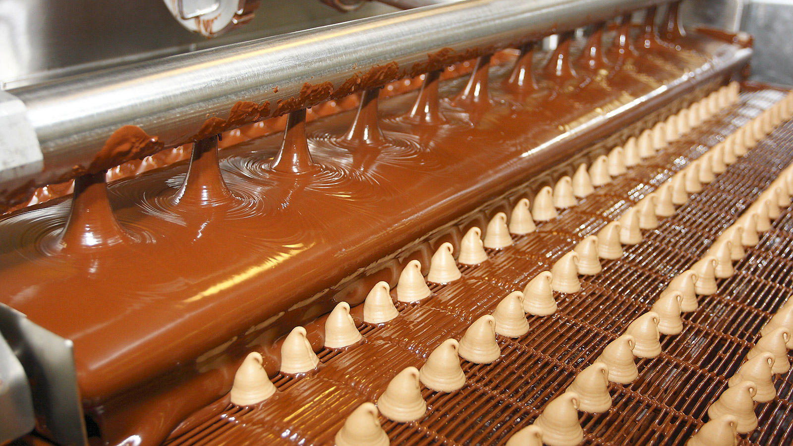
estimated 3D distance, the chocolate drip located at (x=91, y=217) to the cone-shaped candy located at (x=403, y=398): 20.9cm
distance from camera to the chocolate drip located at (x=91, y=217): 52.7cm
larger camera distance pixel (x=458, y=182) or the cone-shaped candy located at (x=403, y=398): Pixel (x=458, y=182)
camera depth of pixel (x=507, y=312): 58.7cm
pixel (x=393, y=350) distance to camera: 56.7cm
viewer distance to pixel (x=439, y=295): 63.1cm
pixel (x=439, y=295)–pixel (x=393, y=350) distance: 7.8cm
estimated 3D distance, pixel (x=507, y=312) to pixel (x=458, y=182): 13.6cm
